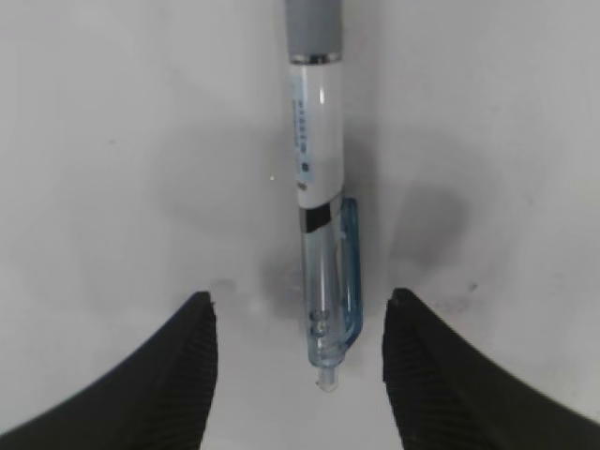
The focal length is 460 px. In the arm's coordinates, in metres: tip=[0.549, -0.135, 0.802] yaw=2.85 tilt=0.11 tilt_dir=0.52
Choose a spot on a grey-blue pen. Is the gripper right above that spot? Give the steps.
Grey-blue pen: at (315, 42)
Going straight down, the gripper lands at: (298, 297)
Gap right in the picture: about 0.003 m
Gap up in the picture: about 0.064 m
Picture right, in the arm's axes = (cos(yaw), sin(yaw)) = (cos(2.85), sin(2.85)) = (-0.958, 0.287)
Picture up, in the arm's axes = (-sin(yaw), cos(yaw)) = (-0.287, -0.958)
Move = gap right * picture right + gap up * picture up = 0.003 * (-0.958, 0.287) + 0.064 * (-0.287, -0.958) = (-0.021, -0.060) m
Target = tip + move = (0.549, -0.135) + (-0.021, -0.060) = (0.528, -0.195) m
Length of the move = sqrt((-0.021)^2 + (-0.060)^2) = 0.064 m
Lined up (within 0.02 m)? 0.064 >= 0.02, so no
